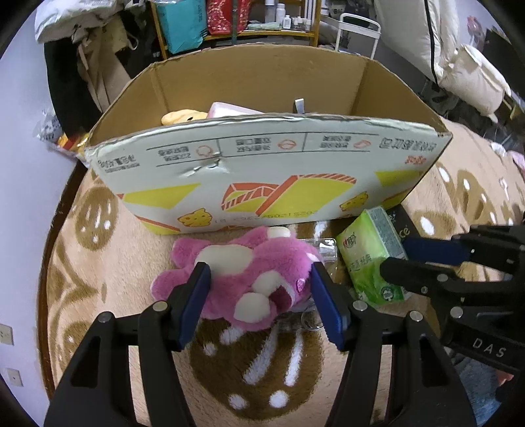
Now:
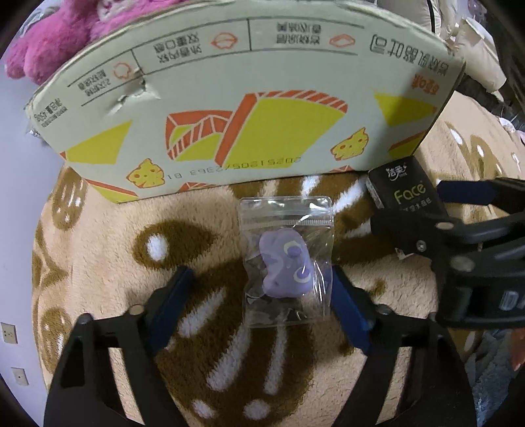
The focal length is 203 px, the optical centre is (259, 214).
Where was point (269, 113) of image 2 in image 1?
[303, 187]
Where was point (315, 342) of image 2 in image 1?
[323, 344]
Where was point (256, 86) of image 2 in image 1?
[299, 171]
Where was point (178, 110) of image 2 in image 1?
[240, 181]
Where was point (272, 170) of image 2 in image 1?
[295, 218]
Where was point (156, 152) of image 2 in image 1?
[211, 204]
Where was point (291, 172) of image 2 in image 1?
[308, 219]
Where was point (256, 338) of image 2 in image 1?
[281, 342]
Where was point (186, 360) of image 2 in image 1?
[225, 363]
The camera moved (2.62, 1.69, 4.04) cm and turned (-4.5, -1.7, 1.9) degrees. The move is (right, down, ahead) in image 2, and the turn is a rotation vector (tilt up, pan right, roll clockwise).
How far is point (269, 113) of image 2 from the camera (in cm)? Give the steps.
In image 1: (303, 187)
Lens distortion: too large to triangulate
Estimated depth ≈ 8.3 cm
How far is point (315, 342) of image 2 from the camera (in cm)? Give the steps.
In image 1: (323, 344)
Lens distortion: too large to triangulate
Estimated depth ≈ 10.1 cm
